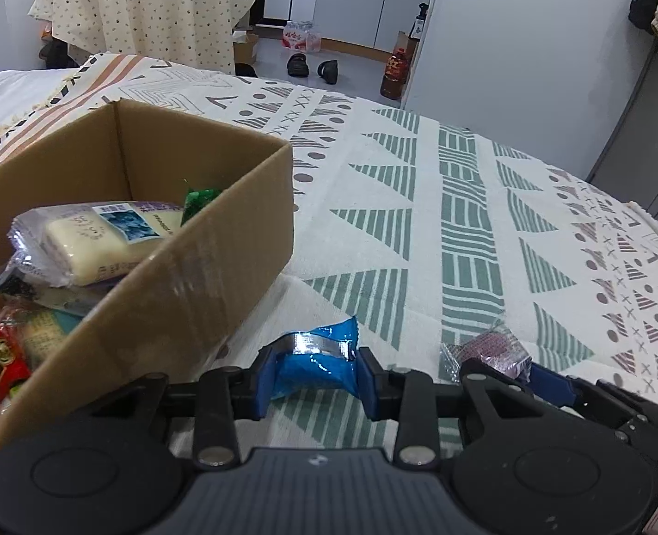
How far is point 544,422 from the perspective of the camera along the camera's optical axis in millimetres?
62

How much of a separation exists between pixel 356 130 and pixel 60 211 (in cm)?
35.5

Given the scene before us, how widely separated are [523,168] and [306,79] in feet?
5.393

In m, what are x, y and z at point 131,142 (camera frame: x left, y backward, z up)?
(0.141, -0.207, 0.091)

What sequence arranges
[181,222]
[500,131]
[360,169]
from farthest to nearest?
[500,131] > [360,169] > [181,222]

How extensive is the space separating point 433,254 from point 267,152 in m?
0.171

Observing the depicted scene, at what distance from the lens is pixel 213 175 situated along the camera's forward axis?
192 millimetres

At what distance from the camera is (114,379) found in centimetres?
9.1

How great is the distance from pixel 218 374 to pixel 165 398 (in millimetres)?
17

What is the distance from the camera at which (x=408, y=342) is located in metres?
0.216

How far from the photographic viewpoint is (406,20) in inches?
77.05

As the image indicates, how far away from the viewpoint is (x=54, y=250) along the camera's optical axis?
114 mm

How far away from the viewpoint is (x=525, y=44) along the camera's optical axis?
1.004 metres

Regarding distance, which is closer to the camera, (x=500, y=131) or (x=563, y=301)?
(x=563, y=301)

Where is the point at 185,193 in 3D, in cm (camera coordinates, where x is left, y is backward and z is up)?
(9.6, -21.3, 5.0)

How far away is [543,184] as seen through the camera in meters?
0.408

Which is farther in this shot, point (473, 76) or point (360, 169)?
point (473, 76)

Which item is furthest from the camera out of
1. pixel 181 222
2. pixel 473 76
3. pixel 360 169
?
pixel 473 76

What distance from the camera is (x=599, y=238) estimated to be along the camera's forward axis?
13.71 inches

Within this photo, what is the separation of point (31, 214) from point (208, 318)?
106 mm

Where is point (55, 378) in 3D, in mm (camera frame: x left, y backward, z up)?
(75, -69, -31)

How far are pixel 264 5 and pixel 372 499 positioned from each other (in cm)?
353.1

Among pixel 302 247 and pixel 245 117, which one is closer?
pixel 302 247
